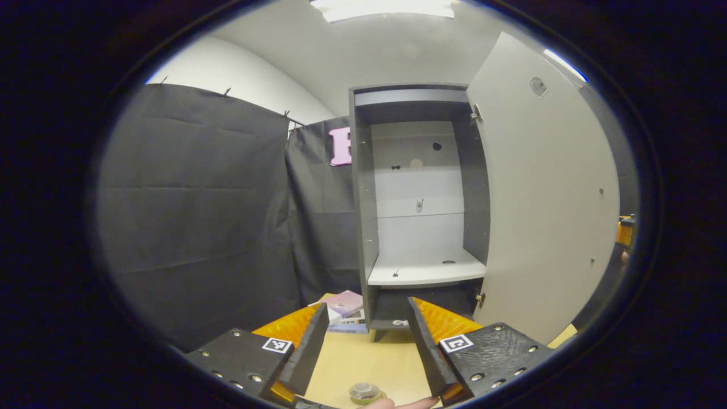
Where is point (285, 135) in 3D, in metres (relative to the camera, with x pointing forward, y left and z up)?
(1.266, 0.628, 0.646)

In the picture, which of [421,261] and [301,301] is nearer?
[421,261]

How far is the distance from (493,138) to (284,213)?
1.228 metres

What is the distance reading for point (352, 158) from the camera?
462 mm

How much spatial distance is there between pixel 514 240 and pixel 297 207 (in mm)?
1196

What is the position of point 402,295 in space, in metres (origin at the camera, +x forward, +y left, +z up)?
(0.667, -0.162, -0.424)

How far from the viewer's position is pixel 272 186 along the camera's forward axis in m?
1.113

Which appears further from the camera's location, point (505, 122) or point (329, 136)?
point (329, 136)

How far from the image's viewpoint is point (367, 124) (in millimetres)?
651

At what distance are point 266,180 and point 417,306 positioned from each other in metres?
1.203

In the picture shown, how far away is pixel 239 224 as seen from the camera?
0.853m

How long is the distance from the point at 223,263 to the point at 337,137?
1167mm

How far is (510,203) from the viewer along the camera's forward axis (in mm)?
307

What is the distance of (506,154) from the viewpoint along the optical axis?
0.988 ft

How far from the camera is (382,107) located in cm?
50.4

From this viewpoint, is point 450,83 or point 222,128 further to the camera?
point 222,128

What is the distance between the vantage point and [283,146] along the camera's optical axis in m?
1.231
